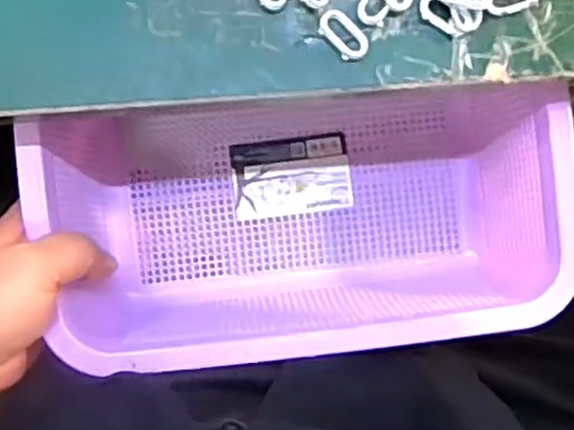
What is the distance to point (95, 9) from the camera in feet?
1.033

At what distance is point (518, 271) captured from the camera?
1.268ft

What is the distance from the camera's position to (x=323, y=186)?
1.385 feet

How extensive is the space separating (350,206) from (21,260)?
0.190m

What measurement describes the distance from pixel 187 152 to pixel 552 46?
0.665 feet

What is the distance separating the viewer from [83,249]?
1.099 ft

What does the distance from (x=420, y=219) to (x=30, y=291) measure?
22.7 cm

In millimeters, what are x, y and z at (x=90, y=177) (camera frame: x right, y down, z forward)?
(-107, -20, 392)

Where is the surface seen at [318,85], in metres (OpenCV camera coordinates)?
(0.014, -0.058, 0.322)

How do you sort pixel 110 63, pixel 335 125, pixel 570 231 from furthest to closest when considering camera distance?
pixel 335 125
pixel 570 231
pixel 110 63

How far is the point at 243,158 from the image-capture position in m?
0.419

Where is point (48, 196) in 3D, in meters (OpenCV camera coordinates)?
(-0.114, -0.009, 0.345)

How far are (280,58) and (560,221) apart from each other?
0.162 metres

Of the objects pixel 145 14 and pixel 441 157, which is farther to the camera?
pixel 441 157

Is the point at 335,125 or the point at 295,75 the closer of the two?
the point at 295,75

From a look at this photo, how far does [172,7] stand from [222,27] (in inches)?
0.90

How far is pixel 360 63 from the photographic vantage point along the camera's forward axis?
32.3cm

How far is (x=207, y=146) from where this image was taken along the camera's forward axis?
16.50 inches

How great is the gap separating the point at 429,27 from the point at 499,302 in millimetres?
146

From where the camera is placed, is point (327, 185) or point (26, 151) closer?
point (26, 151)

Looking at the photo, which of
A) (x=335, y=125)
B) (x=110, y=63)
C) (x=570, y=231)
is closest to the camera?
(x=110, y=63)

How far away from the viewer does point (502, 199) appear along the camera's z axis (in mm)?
402

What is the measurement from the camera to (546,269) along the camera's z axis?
367 millimetres
